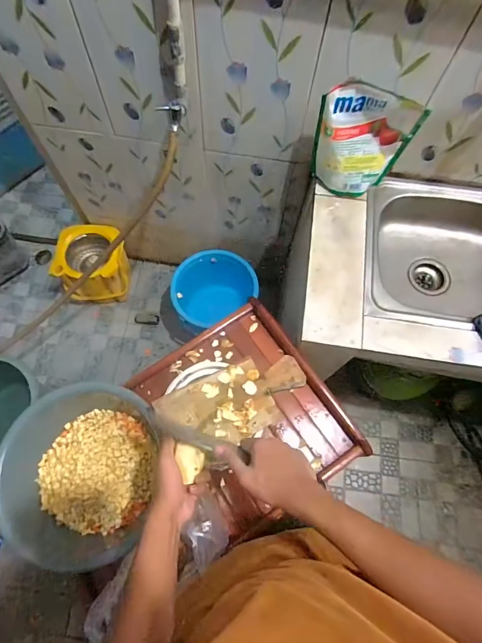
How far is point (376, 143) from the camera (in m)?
0.74
